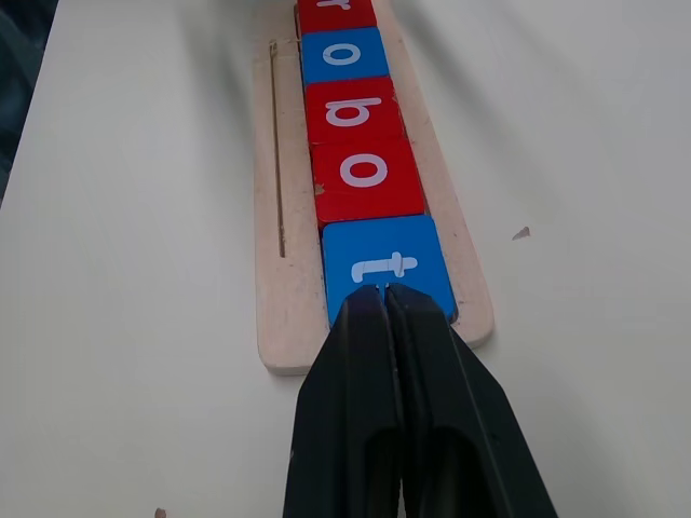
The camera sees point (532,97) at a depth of 162 mm.
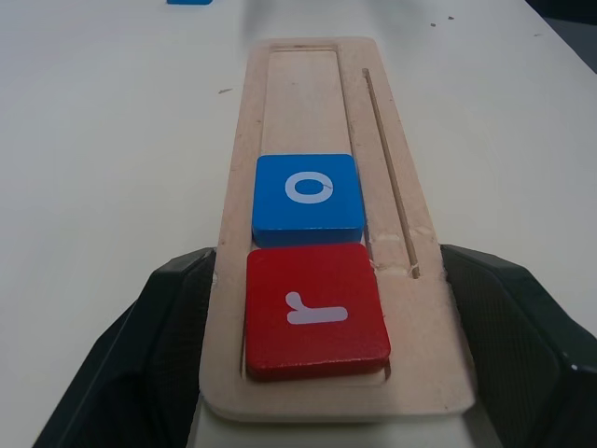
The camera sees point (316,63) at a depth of 171 mm.
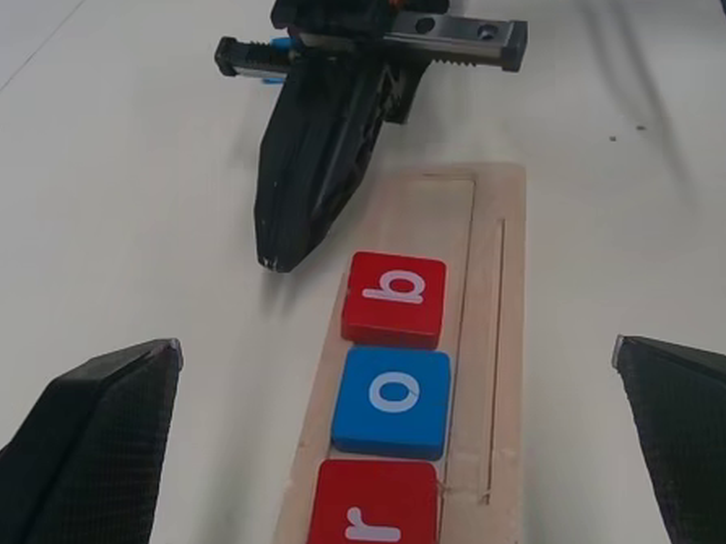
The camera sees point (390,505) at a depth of 154 mm.
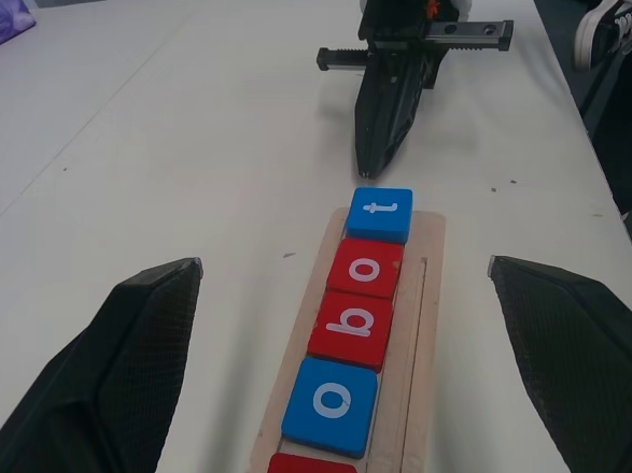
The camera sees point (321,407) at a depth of 154 mm.
